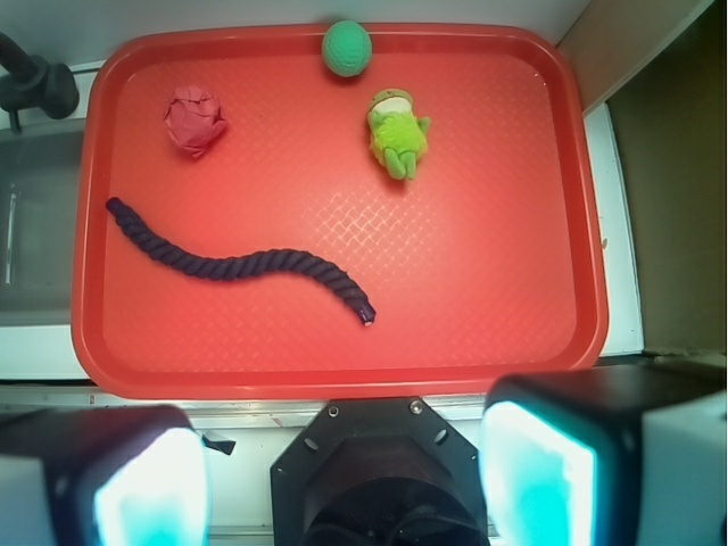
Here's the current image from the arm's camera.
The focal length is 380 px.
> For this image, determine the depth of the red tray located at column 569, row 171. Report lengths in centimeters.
29.5 cm
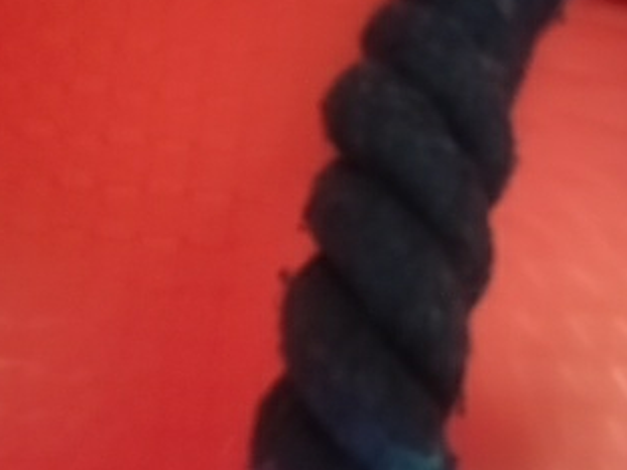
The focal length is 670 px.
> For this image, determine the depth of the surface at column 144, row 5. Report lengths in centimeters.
12.0 cm
